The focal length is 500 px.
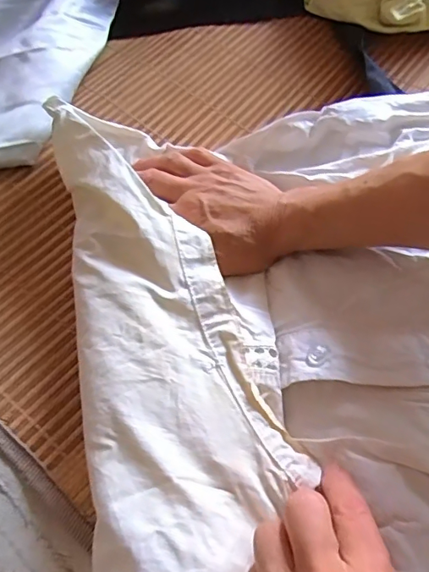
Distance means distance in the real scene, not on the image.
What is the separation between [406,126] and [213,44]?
207mm

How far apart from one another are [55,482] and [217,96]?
13.11 inches

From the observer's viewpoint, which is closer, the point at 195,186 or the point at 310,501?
the point at 310,501

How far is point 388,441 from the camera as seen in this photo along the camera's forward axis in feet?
0.915

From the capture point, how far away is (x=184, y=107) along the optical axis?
442 millimetres

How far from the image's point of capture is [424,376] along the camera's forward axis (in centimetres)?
29.9

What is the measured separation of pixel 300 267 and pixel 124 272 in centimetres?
12.2

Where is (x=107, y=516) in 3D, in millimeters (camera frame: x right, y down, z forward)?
(-53, 117, 266)

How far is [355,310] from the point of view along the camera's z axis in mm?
331

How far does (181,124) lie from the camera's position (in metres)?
0.436

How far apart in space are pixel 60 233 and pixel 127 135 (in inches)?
3.98

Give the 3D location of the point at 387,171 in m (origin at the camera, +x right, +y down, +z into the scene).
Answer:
(0.109, -0.072, 0.300)

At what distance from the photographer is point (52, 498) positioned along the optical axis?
0.303 metres

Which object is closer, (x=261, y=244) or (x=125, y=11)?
(x=261, y=244)

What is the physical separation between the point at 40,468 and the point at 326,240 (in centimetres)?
22.6

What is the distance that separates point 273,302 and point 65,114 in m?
0.199

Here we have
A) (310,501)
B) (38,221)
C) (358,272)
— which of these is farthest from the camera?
(38,221)

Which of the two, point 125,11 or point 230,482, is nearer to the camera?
point 230,482

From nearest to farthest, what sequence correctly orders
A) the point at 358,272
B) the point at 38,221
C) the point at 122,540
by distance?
the point at 122,540
the point at 358,272
the point at 38,221

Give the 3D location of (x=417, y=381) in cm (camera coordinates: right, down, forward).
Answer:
(12.6, 5.8, 29.8)

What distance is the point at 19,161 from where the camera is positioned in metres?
0.416

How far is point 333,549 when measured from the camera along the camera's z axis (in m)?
0.222

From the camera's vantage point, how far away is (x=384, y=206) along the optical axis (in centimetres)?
29.3
